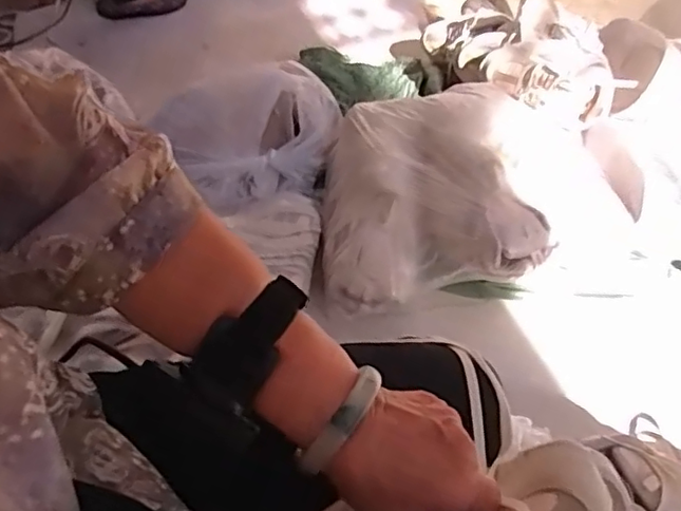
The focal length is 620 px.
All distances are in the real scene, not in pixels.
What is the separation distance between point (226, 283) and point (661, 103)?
0.992 m

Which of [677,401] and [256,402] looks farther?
[677,401]

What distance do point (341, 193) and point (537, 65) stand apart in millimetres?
406

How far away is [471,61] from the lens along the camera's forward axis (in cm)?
113.6

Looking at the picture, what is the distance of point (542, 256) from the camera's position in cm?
86.5

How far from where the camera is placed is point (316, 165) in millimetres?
1064

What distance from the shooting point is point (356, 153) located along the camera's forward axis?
3.247ft

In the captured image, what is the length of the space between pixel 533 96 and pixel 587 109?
0.090 metres

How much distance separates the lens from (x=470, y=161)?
0.926 meters

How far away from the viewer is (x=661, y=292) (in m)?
0.998

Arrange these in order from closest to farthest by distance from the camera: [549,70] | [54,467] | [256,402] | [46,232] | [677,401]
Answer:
[54,467]
[46,232]
[256,402]
[677,401]
[549,70]

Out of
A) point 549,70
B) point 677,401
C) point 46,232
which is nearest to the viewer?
point 46,232

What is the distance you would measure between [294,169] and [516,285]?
0.402 meters

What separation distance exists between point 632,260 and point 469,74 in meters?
0.435

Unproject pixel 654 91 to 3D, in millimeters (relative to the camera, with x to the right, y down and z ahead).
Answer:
(526, -276, 1038)

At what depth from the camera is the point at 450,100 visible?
0.976 m

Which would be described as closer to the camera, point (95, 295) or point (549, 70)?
point (95, 295)

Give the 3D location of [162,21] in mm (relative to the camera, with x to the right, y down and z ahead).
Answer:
(-460, -603, 1593)

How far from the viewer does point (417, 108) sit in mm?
970

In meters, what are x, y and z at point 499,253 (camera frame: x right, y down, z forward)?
(0.221, -0.002, 0.857)

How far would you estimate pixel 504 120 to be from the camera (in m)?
1.106
